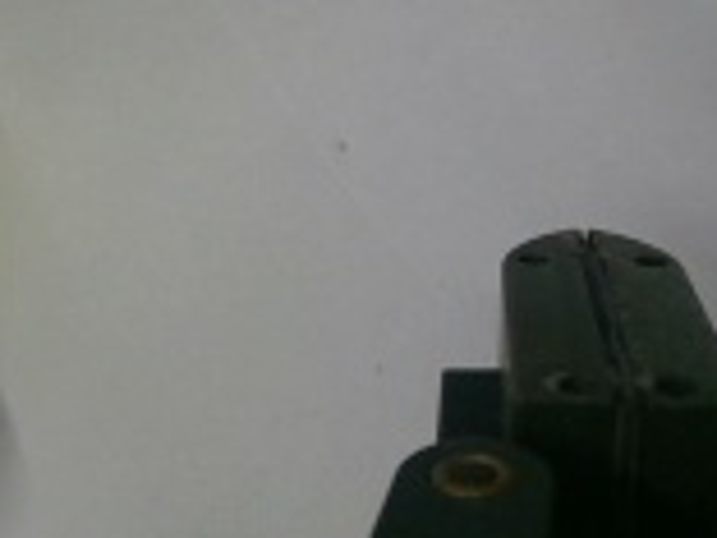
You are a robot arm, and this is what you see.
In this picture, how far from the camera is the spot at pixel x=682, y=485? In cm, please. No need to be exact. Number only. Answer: 7
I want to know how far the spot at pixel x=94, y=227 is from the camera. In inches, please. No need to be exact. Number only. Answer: 7
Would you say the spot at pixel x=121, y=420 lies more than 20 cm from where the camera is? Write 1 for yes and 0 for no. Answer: 0
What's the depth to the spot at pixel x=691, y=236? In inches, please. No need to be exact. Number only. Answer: 5
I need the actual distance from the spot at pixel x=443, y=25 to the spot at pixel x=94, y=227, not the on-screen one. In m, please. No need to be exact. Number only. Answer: 0.07
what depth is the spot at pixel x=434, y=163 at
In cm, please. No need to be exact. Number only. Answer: 15
